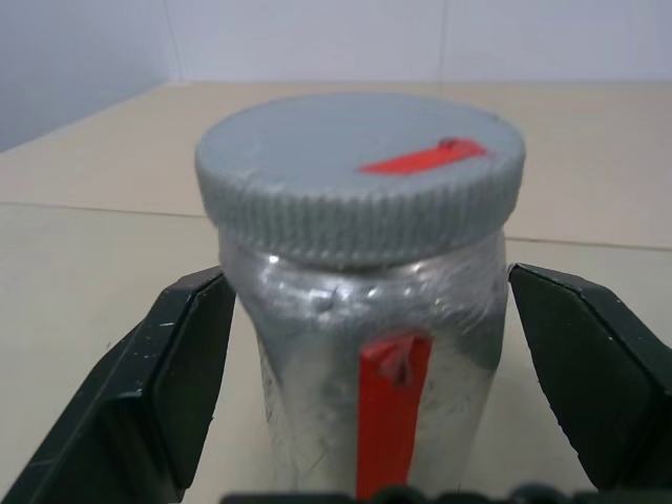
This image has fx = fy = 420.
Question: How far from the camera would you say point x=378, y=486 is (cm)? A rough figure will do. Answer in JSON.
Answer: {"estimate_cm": 7}

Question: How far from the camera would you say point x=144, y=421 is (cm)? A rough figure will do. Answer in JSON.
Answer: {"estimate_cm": 6}

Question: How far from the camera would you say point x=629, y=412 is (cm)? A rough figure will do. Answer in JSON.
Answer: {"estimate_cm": 6}

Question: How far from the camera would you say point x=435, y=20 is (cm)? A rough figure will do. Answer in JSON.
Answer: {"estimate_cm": 51}

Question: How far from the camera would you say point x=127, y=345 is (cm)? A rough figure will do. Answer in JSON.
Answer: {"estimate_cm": 6}

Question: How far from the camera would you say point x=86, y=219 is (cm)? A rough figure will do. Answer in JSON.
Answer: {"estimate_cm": 26}

